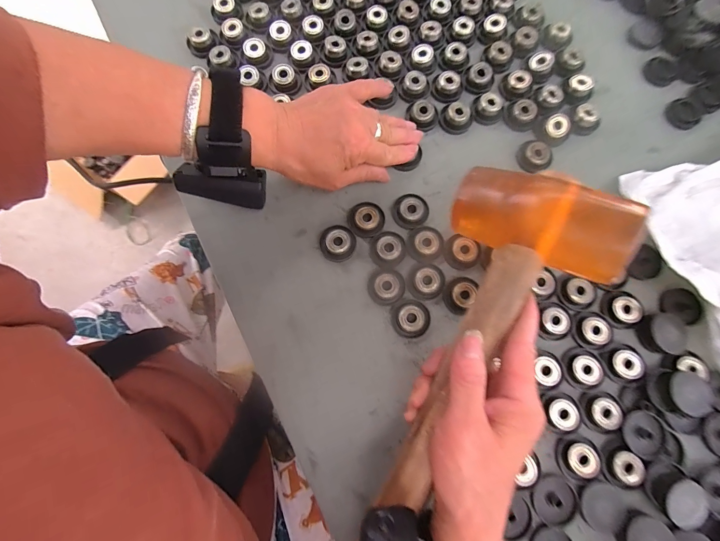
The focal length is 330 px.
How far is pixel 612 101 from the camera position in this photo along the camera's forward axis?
1.121 ft

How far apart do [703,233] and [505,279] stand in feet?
0.69

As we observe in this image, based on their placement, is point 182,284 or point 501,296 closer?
point 501,296

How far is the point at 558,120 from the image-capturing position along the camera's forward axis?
0.32m

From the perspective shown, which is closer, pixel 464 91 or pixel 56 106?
pixel 56 106

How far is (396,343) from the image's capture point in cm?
27.8

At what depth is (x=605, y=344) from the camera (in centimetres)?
27.6

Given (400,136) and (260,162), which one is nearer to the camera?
(260,162)

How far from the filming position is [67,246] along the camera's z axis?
1011mm

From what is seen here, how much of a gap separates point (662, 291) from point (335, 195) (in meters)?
0.30

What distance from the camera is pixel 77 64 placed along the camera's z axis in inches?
7.04

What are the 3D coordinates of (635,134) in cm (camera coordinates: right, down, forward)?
(27.7, -13.6, 33.2)

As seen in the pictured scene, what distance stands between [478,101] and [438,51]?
0.07 meters

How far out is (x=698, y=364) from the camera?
269 mm

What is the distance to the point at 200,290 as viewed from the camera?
1.698 feet

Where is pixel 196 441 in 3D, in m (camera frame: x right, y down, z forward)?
(-0.127, 0.133, 0.257)

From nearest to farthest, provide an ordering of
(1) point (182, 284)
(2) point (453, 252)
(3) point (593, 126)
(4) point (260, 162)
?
1. (4) point (260, 162)
2. (2) point (453, 252)
3. (3) point (593, 126)
4. (1) point (182, 284)

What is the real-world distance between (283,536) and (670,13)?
2.136ft

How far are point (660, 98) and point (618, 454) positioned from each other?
13.89 inches

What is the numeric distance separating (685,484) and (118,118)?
1.472 ft

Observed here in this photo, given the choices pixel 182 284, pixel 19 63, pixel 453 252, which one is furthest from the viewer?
pixel 182 284

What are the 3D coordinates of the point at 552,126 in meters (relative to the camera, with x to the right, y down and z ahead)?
(0.186, -0.139, 0.319)

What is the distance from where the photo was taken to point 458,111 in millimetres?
321
